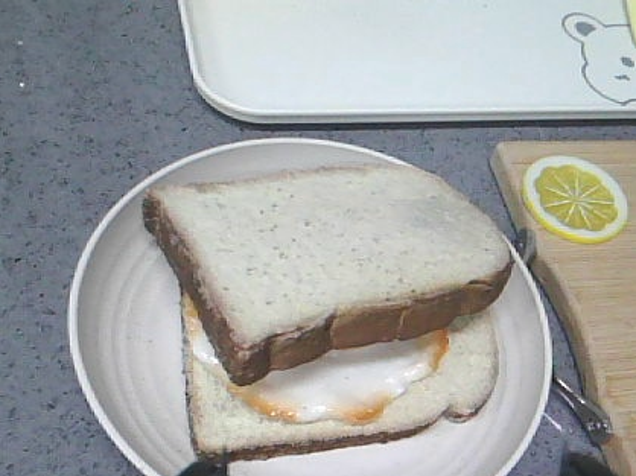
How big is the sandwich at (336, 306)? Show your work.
Real size ≈ 13.1 cm
Edge pixels: (182, 325), (503, 287)
Size in the image = √((503 - 182)² + (325 - 287)²) = 323 px
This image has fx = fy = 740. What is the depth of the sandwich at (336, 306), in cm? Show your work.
Distance = focal length · real size / size in the image = 740 · 13.1 / 323 = 30.0 cm
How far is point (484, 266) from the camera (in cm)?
30.7
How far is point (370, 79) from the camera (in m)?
0.44
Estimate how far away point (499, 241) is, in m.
0.33
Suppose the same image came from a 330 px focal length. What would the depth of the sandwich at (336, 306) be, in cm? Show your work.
Distance = focal length · real size / size in the image = 330 · 13.1 / 323 = 13.4 cm
